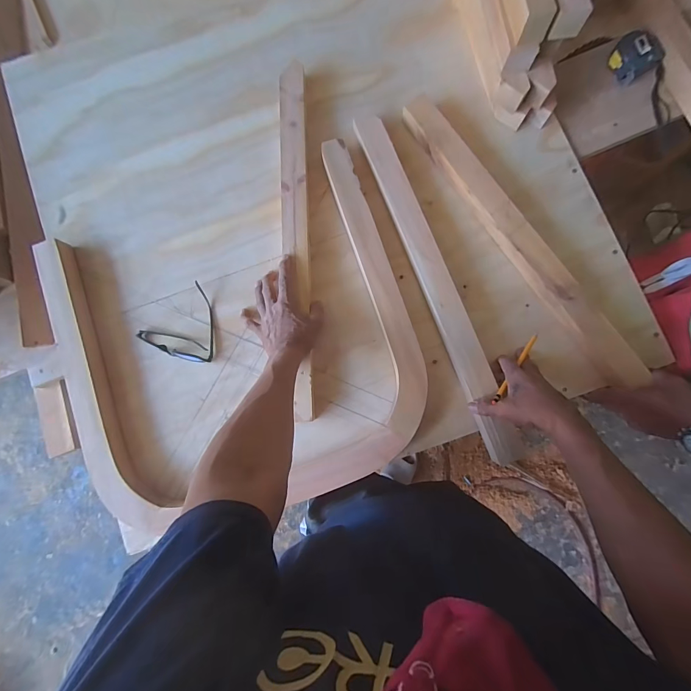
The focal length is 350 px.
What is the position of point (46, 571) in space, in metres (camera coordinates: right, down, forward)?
(-1.225, 0.928, 1.441)

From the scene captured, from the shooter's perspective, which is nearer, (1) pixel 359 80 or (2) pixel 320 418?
(2) pixel 320 418

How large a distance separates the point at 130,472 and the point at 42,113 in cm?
69.9

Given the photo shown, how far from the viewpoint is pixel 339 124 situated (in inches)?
26.10

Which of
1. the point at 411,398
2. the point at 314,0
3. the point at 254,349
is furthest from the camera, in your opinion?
the point at 314,0

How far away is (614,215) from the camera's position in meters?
0.822

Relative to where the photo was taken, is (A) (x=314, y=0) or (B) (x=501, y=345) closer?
(B) (x=501, y=345)

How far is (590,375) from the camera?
575 millimetres

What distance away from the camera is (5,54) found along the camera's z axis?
746 millimetres

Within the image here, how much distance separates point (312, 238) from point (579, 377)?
1.714 feet

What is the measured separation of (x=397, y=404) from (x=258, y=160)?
55.7cm

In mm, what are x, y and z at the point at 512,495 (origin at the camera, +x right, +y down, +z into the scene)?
(575, 519, 1213)

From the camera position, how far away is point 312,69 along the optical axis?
67.3cm

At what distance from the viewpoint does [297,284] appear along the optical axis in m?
0.595

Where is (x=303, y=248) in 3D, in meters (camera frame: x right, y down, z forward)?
(-0.071, -0.165, 0.601)

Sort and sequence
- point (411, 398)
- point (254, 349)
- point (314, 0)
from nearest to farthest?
point (411, 398)
point (254, 349)
point (314, 0)

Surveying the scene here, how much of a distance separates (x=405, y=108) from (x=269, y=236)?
0.335 meters

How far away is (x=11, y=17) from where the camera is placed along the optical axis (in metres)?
0.767

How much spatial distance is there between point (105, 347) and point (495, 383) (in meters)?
0.683

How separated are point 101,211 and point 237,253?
0.861ft

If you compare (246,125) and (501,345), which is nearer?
(501,345)

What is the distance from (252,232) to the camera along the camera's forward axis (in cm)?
67.8

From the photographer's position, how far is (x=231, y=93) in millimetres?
733
